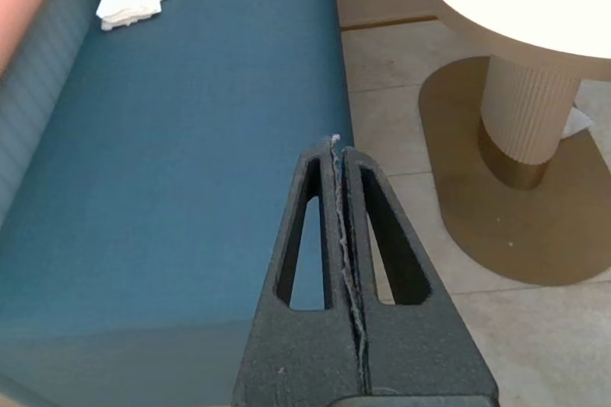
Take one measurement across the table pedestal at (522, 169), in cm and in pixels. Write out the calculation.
Physical size: about 41.3 cm
Opposite edges: (439, 201), (594, 143)
Size in the image = sqrt((594 - 439)^2 + (201 - 143)^2) = 165 px
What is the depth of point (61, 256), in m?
0.684
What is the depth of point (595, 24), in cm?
37.6
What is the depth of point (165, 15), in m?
1.059
